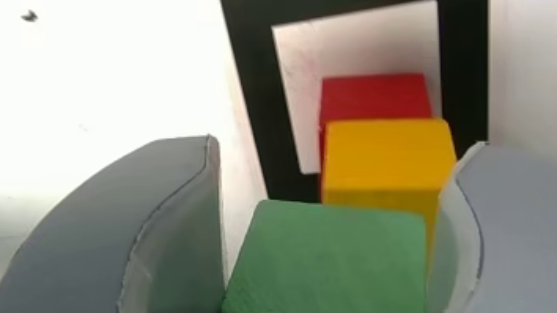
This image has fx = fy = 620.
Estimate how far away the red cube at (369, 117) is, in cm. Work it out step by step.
Physical size: about 3.9 cm
Edge pixels: (319, 121), (431, 114)
Size in the image = sqrt((431 - 319)^2 + (121 - 114)^2) = 112 px
Distance = focal length * physical size / size in the image = 620 * 3.9 / 112 = 21.6 cm
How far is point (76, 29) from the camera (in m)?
0.254
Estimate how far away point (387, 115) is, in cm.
21.8
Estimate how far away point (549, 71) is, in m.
0.233
